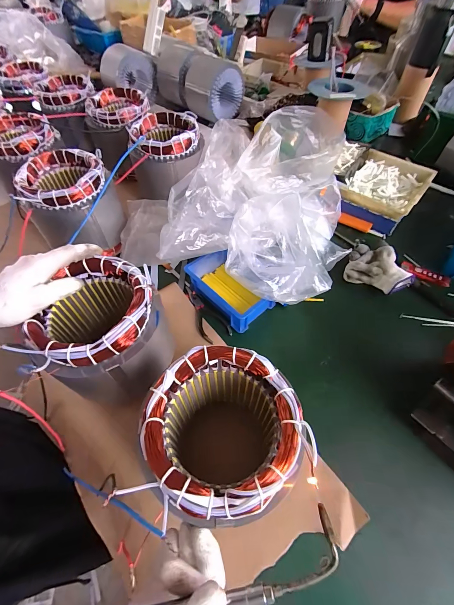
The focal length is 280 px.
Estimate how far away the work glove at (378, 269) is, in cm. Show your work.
Edges: (342, 276), (413, 276)
Physical span ≈ 13.0 cm
Span in the image = 413 - 342 = 71 px
Distance = focal length · physical span / span in the image = 280 · 13.0 / 71 = 51.3 cm
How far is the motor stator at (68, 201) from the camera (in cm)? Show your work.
Edges: (14, 197), (118, 197)
Physical span ≈ 18.9 cm
Span in the image = 118 - 14 = 104 px
Distance = focal length · physical span / span in the image = 280 · 18.9 / 104 = 50.9 cm
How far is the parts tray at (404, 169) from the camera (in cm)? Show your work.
Edges: (358, 161), (428, 188)
Physical span ≈ 16.3 cm
Span in the image = √((428 - 358)² + (188 - 161)²) = 75 px
Distance = focal length · physical span / span in the image = 280 · 16.3 / 75 = 60.9 cm
